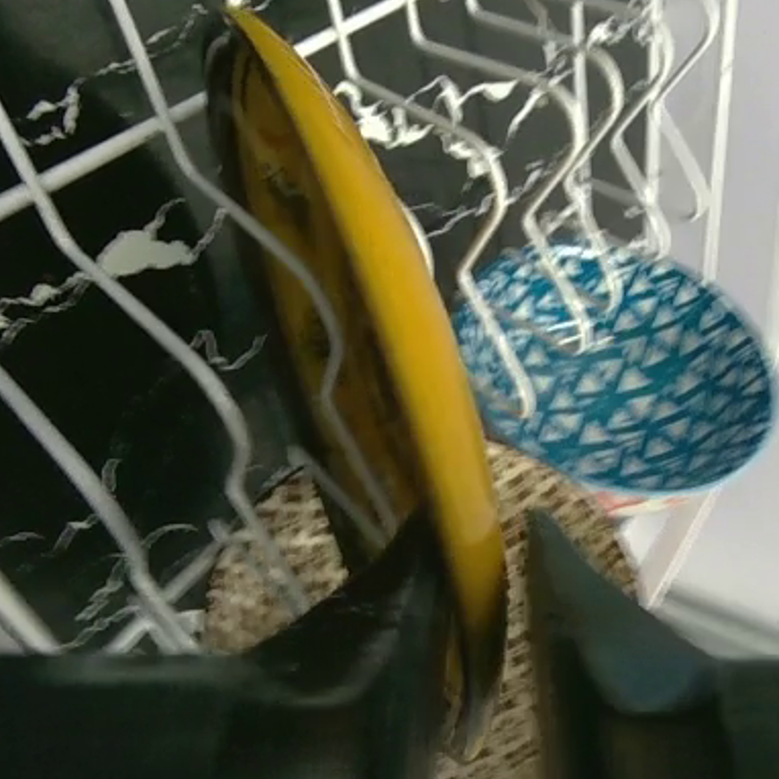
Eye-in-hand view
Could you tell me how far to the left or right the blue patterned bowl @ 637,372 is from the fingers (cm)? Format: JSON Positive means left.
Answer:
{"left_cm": -6.1}
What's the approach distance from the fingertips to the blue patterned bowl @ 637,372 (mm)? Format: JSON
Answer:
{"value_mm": 139}
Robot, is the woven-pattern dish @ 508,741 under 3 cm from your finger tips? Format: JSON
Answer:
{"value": false}
